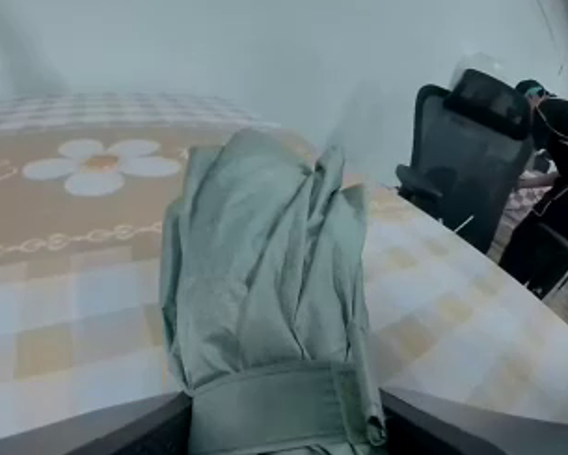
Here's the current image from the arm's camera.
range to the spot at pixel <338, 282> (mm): 105
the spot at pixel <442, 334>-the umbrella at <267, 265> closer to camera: umbrella at <267, 265>
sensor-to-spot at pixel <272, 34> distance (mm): 769
